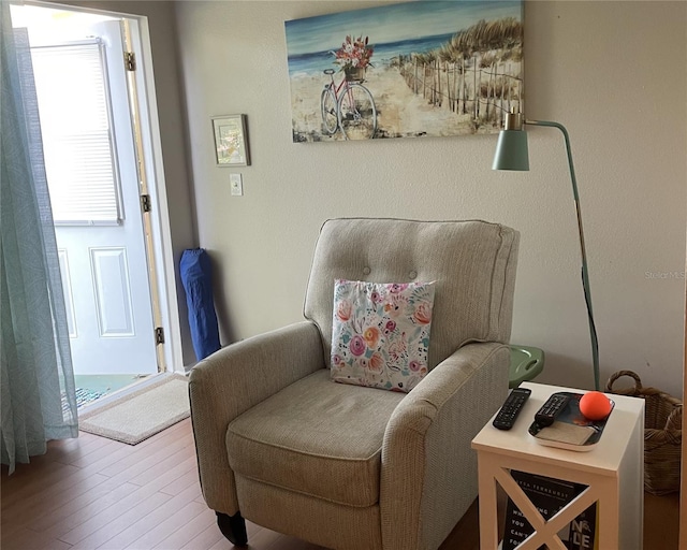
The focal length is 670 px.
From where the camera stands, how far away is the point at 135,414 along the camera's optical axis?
3.24 meters

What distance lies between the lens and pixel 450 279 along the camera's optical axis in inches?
86.5

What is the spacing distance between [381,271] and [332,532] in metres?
0.89

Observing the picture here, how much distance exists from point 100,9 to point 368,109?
137 centimetres

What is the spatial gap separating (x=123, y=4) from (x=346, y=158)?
1.33m

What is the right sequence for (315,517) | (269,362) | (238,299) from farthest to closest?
(238,299) → (269,362) → (315,517)

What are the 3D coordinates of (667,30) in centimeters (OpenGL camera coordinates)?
(111, 84, -229)

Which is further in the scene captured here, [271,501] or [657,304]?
[657,304]

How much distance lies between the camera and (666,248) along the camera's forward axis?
2.42m

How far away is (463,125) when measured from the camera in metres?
2.70

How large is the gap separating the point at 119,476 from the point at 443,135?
1.91 metres

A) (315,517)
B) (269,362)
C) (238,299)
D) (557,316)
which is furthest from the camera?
(238,299)

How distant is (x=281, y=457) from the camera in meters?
1.88

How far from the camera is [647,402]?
2.46 m

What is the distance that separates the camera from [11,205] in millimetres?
2607

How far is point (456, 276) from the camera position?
2.19 meters

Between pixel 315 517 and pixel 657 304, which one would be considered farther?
pixel 657 304

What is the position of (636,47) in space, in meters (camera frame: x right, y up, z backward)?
(1.03, 0.80, -2.35)

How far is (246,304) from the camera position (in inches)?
141

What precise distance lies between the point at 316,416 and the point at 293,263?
146 cm

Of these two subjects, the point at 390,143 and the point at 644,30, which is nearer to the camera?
the point at 644,30

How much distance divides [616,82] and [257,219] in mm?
1808

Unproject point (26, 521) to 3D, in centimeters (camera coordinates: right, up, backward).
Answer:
(-113, -88, -237)
